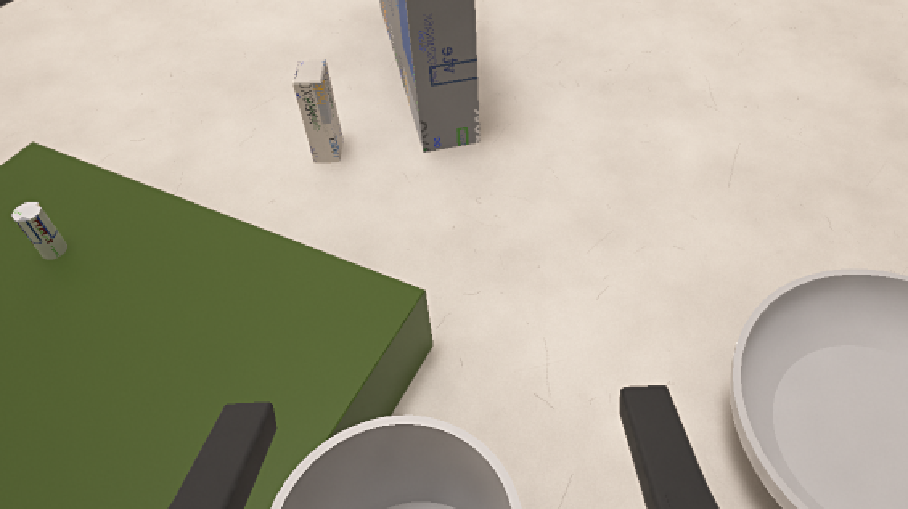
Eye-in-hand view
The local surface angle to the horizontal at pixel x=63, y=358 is 0°.
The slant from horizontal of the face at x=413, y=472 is 89°.
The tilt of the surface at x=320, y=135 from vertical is 0°.
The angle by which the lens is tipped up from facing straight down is 39°.
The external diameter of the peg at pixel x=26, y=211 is 0.010m.
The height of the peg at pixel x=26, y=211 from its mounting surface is 0.023m.
